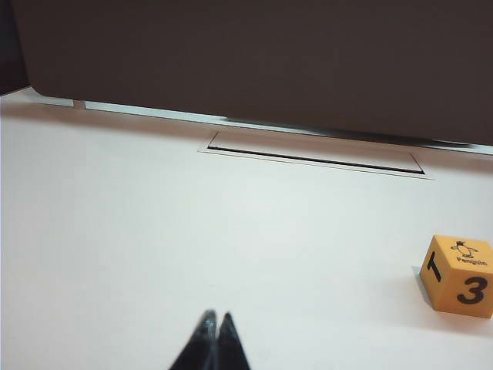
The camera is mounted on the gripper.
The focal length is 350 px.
> does the gripper need to shift left to line up with the block at (456, 274)
A) Yes
B) No
B) No
> How far must you still advance to be level with the block at (456, 274)?
A) 87 millimetres
B) 165 millimetres
C) 46 millimetres
D) 24 millimetres
B) 165 millimetres
